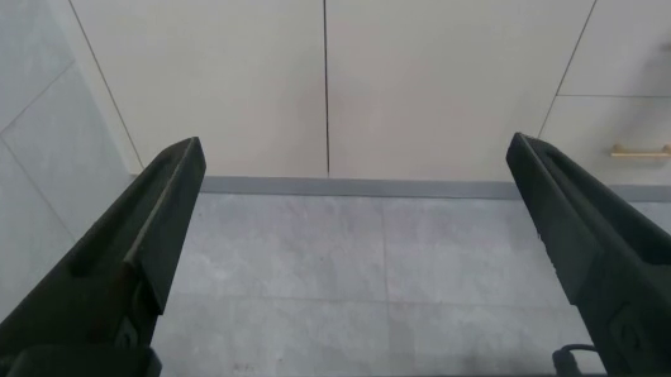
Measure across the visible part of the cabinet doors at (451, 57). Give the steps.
True span ≈ 41.8 cm
Edges: (328, 57), (570, 57)
Span in pixels = 570 - 328 = 242 px
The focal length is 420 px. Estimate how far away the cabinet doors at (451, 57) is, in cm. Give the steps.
Distance from the camera = focal length · true span / span in pixels = 420 · 41.8 / 242 = 72.5 cm
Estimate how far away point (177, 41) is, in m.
0.71
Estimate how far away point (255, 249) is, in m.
0.94
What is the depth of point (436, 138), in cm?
85.3
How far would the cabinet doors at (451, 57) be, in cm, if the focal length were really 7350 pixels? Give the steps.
Distance from the camera = focal length · true span / span in pixels = 7350 · 41.8 / 242 = 1269.5 cm
